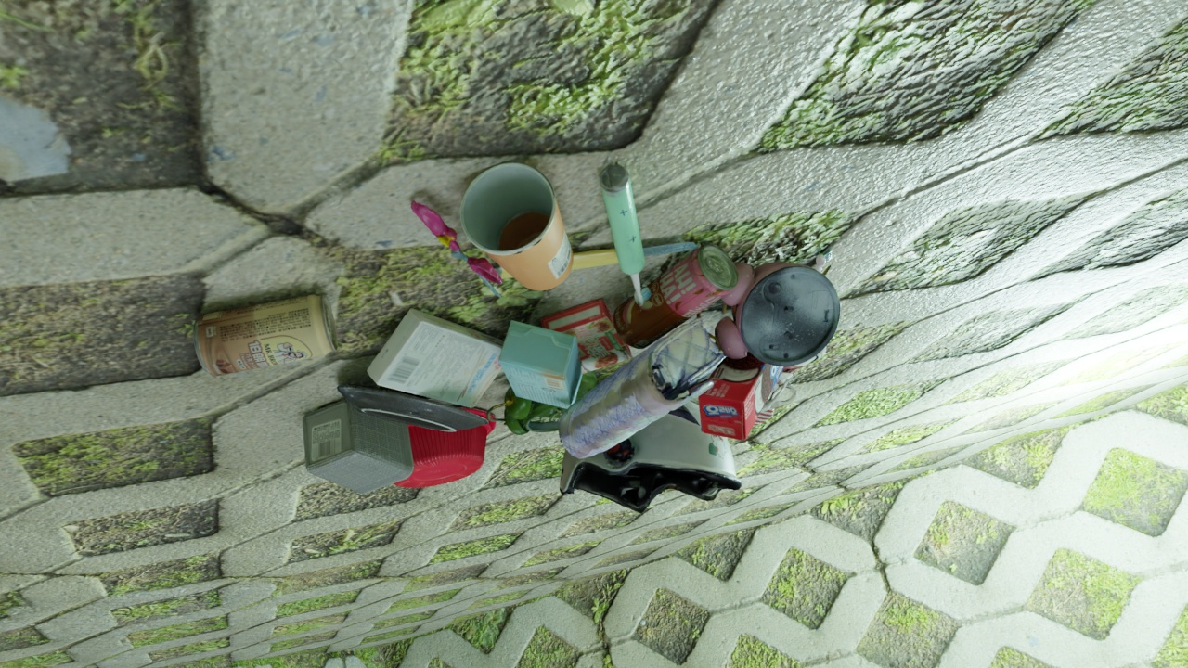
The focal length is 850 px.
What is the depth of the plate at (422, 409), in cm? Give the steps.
Edge pixels: (337, 390), (487, 424)
Physical size ≈ 17.9 cm
Apparent size = sqrt((487 - 337)^2 + (424 - 390)^2) = 154 px
Depth = focal length * physical size / apparent size = 850 * 17.9 / 154 = 98.8 cm
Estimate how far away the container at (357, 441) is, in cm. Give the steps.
Edge pixels: (304, 449), (411, 449)
Physical size ≈ 13.5 cm
Apparent size = 411 - 304 = 107 px
Depth = focal length * physical size / apparent size = 850 * 13.5 / 107 = 107.2 cm
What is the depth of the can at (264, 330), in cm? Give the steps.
Edge pixels: (195, 347), (328, 323)
Physical size ≈ 12.5 cm
Apparent size = sqrt((328 - 195)^2 + (347 - 323)^2) = 135 px
Depth = focal length * physical size / apparent size = 850 * 12.5 / 135 = 78.7 cm
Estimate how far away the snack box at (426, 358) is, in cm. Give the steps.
Edge pixels: (385, 343), (493, 381)
Physical size ≈ 12.5 cm
Apparent size = sqrt((493 - 385)^2 + (381 - 343)^2) = 114 px
Depth = focal length * physical size / apparent size = 850 * 12.5 / 114 = 93.2 cm
